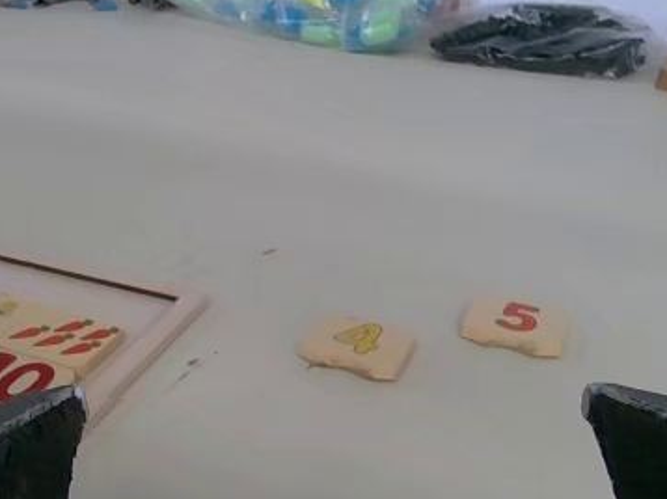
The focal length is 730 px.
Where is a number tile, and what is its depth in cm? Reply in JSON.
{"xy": [366, 349], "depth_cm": 25.8}
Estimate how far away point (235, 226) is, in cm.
34.0
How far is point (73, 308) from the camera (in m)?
0.28
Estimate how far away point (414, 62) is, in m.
0.60
